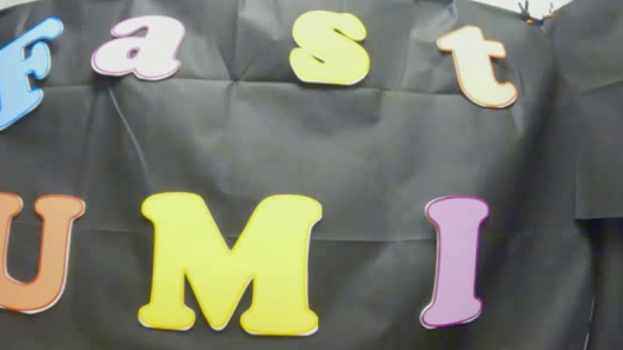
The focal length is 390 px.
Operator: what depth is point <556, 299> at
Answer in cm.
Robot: 84.0
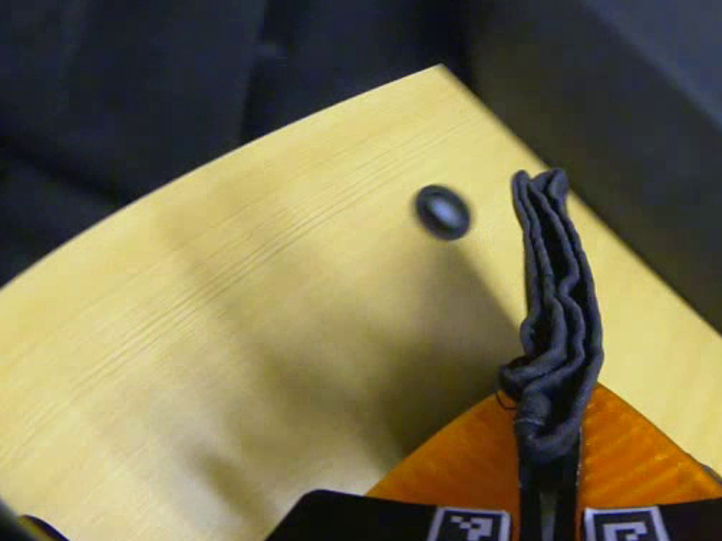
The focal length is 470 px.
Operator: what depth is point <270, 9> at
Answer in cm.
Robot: 47.3
